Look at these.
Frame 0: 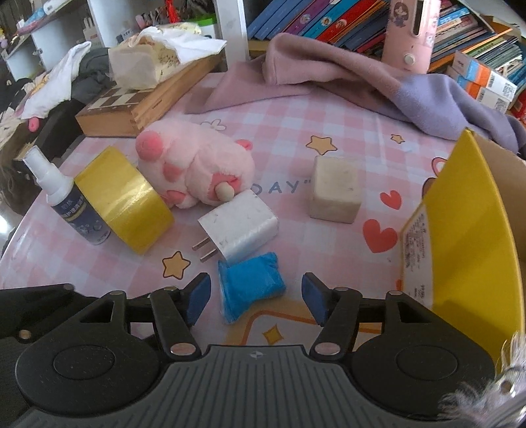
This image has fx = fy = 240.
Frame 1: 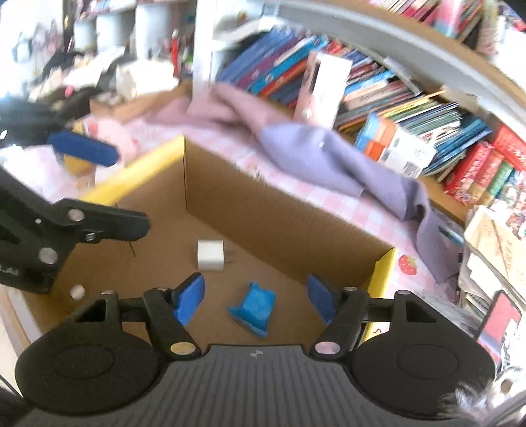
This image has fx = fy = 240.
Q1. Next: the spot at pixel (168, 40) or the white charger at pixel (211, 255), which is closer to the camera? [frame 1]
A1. Between the white charger at pixel (211, 255) and the spot at pixel (168, 40), the nearer to the camera turns out to be the white charger at pixel (211, 255).

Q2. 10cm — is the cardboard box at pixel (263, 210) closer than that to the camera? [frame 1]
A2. no

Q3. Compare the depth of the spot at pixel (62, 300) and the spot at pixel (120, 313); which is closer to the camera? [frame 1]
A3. Between the spot at pixel (62, 300) and the spot at pixel (120, 313), the lens is nearest to the spot at pixel (120, 313).

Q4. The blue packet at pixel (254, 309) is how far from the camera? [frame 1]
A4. The blue packet at pixel (254, 309) sits 22.9cm from the camera.

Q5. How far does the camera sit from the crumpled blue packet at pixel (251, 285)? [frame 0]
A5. The estimated depth of the crumpled blue packet at pixel (251, 285) from the camera is 16.2cm.

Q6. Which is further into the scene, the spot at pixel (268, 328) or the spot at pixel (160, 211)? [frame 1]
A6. As for the spot at pixel (268, 328) and the spot at pixel (160, 211), the farther away is the spot at pixel (160, 211).

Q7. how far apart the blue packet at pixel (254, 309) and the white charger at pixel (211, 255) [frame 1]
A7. Taking depth into account, the blue packet at pixel (254, 309) and the white charger at pixel (211, 255) are 7.3cm apart.

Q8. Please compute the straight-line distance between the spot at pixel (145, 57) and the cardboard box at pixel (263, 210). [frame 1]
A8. Taking depth into account, the spot at pixel (145, 57) and the cardboard box at pixel (263, 210) are 87.8cm apart.

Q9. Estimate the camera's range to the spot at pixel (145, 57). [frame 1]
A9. The camera sees the spot at pixel (145, 57) at a depth of 71.5cm.

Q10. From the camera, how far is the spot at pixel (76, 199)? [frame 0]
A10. The spot at pixel (76, 199) has a depth from the camera of 16.9cm.

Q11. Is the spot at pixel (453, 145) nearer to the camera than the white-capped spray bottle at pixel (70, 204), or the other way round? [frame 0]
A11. Between the white-capped spray bottle at pixel (70, 204) and the spot at pixel (453, 145), the one closer to the camera is the white-capped spray bottle at pixel (70, 204).

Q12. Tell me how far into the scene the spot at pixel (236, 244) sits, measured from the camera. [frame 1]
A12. The spot at pixel (236, 244) sits 29.8cm from the camera.

